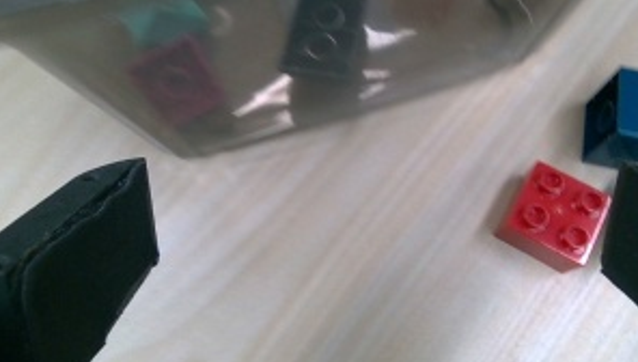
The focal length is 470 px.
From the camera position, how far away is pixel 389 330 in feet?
0.620

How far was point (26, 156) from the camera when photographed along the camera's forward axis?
22.7cm

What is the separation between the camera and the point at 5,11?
0.091 m

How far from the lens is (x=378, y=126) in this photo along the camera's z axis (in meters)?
0.219

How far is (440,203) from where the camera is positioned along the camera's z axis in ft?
0.670

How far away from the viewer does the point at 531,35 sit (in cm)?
19.6

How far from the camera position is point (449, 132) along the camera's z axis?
0.215 meters

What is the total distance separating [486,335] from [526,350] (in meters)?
0.016

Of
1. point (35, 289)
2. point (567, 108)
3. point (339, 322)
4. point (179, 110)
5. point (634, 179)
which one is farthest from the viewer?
point (567, 108)

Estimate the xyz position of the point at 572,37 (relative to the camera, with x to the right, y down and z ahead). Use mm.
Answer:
(128, -72, 227)

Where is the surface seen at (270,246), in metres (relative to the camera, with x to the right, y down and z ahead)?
(-0.021, 0.028, 0.204)

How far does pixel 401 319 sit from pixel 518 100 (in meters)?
0.116

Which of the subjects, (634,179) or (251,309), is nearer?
(634,179)

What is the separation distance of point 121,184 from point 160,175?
142 millimetres

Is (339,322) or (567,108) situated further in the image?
(567,108)

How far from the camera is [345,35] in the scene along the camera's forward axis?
0.481ft

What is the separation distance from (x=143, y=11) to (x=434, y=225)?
14.2 cm

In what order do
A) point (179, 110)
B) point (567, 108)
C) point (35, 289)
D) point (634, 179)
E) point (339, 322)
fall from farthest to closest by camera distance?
point (567, 108) → point (339, 322) → point (179, 110) → point (634, 179) → point (35, 289)

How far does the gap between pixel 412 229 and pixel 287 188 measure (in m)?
0.058

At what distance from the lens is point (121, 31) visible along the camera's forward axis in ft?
0.379

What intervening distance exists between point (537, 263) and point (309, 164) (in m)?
0.106

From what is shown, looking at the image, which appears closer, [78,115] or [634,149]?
[634,149]

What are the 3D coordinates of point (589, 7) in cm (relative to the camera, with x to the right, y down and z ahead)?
(14.1, -9.0, 23.2)
